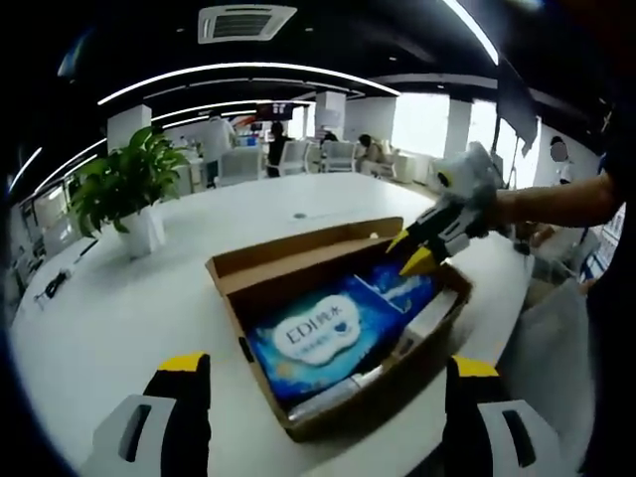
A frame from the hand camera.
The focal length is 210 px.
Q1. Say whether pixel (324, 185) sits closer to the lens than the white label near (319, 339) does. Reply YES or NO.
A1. NO

